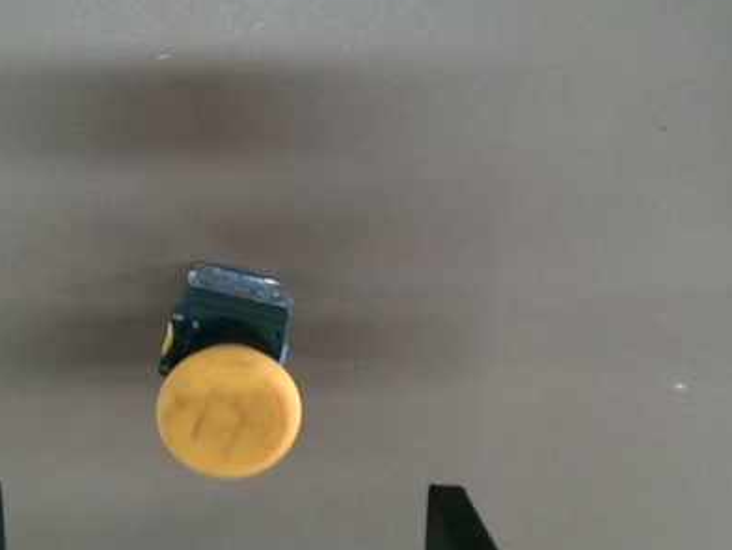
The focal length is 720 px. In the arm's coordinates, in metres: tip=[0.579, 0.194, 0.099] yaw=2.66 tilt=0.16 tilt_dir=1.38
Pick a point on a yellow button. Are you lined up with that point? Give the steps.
Yellow button: pixel (226, 414)
Going straight down, the gripper lands at: (222, 437)
Gap right in the image ≈ 0.001 m
Gap up in the image ≈ 0.007 m
Image right, in the arm's axes = (cos(yaw), sin(yaw)) = (cos(2.66), sin(2.66)) = (-0.886, 0.463)
Image up, in the arm's axes = (-sin(yaw), cos(yaw)) = (-0.463, -0.886)
Move = gap right · image right + gap up · image up = 0.001 · (-0.886, 0.463) + 0.007 · (-0.463, -0.886) = (-0.004, -0.006) m
New position = tip + move = (0.579, 0.194) + (-0.004, -0.006) = (0.575, 0.188) m
Length of the move = √((-0.004)² + (-0.006)²) = 0.007 m
Lined up (within 0.02 m)? 0.007 < 0.02, so yes
